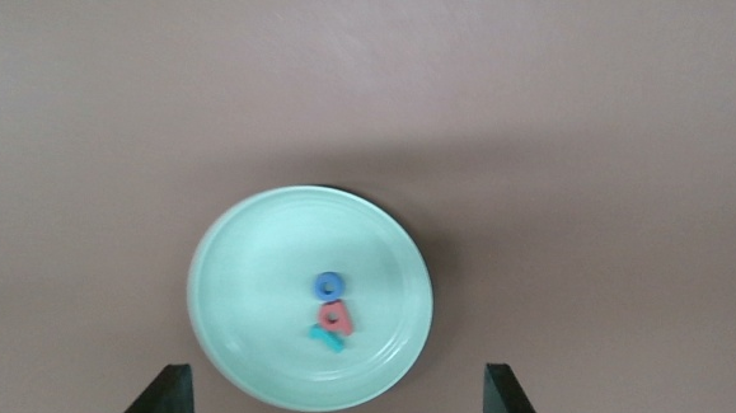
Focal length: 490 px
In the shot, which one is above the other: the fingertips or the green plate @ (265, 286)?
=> The green plate @ (265, 286).
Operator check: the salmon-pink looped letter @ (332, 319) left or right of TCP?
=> Left.
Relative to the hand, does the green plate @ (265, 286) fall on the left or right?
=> Left.
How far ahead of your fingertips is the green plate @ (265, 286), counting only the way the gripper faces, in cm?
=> 25.8 centimetres.
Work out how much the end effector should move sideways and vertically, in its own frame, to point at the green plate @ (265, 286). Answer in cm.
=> Left by 8.2 centimetres and down by 4.5 centimetres.
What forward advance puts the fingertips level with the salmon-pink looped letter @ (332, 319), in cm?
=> 25.8 centimetres.
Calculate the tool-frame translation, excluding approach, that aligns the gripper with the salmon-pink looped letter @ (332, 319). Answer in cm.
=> Left by 2.4 centimetres and down by 7.4 centimetres.
